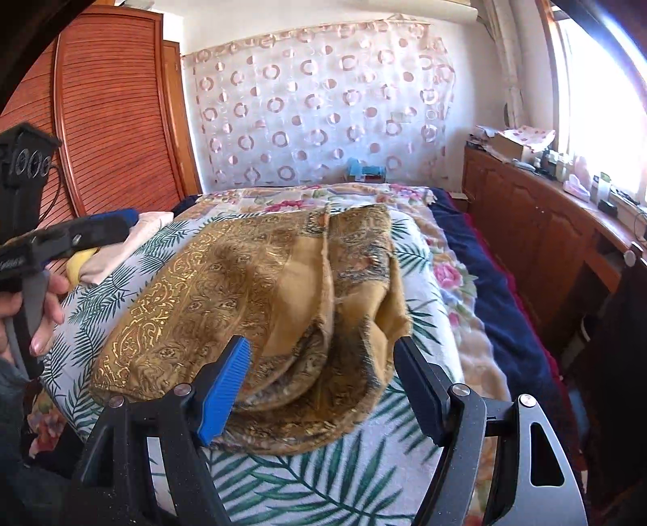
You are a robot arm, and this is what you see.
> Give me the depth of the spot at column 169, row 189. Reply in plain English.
The camera is separated from the spot at column 169, row 189 by 1.09 m.
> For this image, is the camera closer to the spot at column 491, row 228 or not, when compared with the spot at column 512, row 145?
no
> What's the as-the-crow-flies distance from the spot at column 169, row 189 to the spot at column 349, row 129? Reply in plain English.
The Euclidean distance from the spot at column 169, row 189 to the spot at column 349, row 129 measures 1.34 m.
